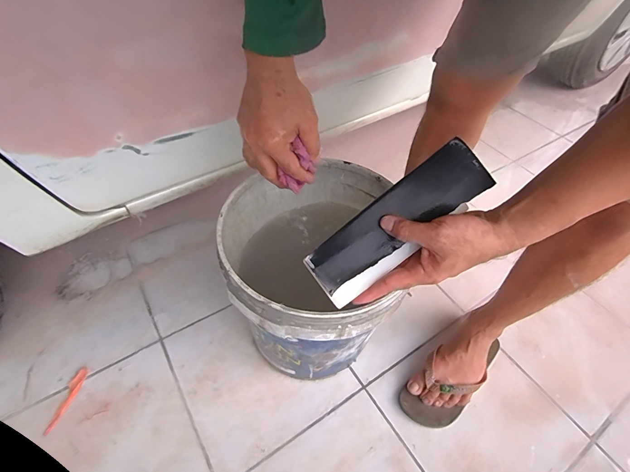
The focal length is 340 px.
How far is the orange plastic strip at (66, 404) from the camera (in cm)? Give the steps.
Endpoints: (84, 366), (49, 433)
Real size ≈ 14.4 cm
Size in the image = √((84 - 49)² + (433 - 366)²) = 76 px
Depth = focal length · real size / size in the image = 340 · 14.4 / 76 = 64.4 cm
